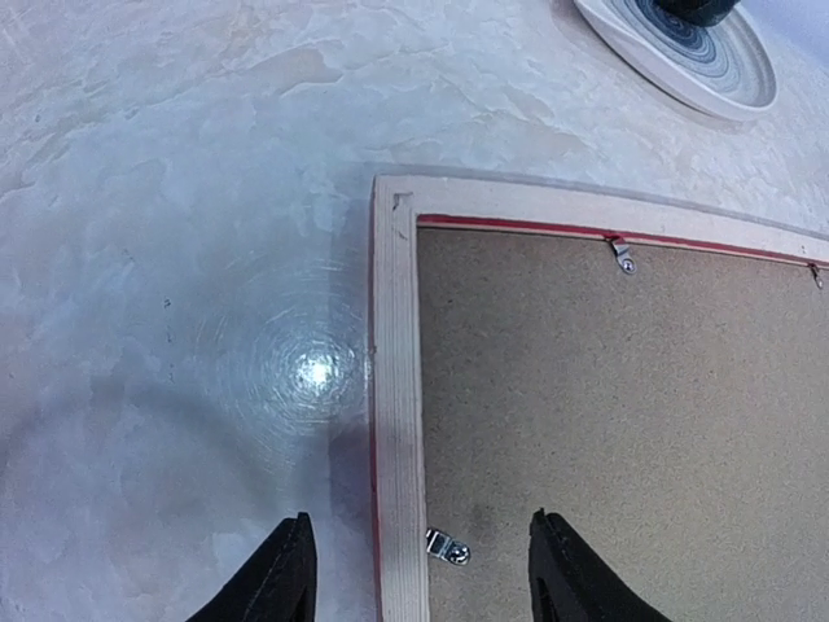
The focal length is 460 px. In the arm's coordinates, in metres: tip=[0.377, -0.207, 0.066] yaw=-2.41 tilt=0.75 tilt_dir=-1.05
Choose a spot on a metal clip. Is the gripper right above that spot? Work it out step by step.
Metal clip: at (442, 544)
Going straight down, the gripper lands at: (396, 512)
Error right in the image ≈ 0.016 m
Error up in the image ≈ -0.014 m
Image right, in the arm's axes = (cos(yaw), sin(yaw)) = (cos(-2.41), sin(-2.41)) = (-0.744, -0.668)
Image up, in the arm's axes = (-sin(yaw), cos(yaw)) = (0.668, -0.744)
Move = error right · image right + error up · image up = 0.016 · (-0.744, -0.668) + (-0.014) · (0.668, -0.744) = (-0.021, 0.000) m
New position = tip + move = (0.377, -0.207) + (-0.021, 0.000) = (0.356, -0.207) m
Distance to move = √((-0.021)² + 0.000²) = 0.021 m
Lined up (within 0.02 m)? 0.021 ≥ 0.02, so no
